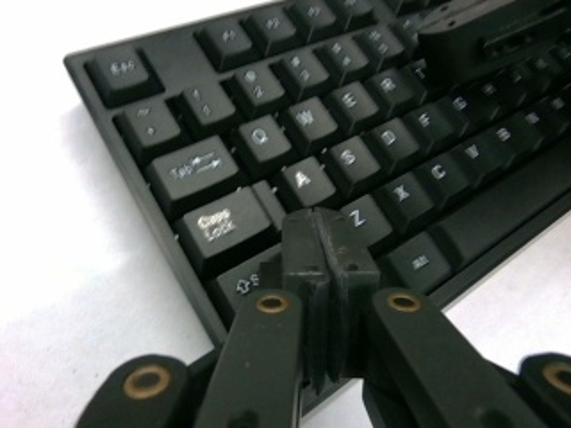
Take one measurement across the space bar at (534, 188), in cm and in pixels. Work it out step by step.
Physical span ≈ 1.6 cm
Opposite edges: (521, 169), (545, 204)
Apparent span = √((545 - 521)² + (204 - 169)²) = 42 px
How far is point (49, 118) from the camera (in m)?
0.13
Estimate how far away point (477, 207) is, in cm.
13.4
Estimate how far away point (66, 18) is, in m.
0.15
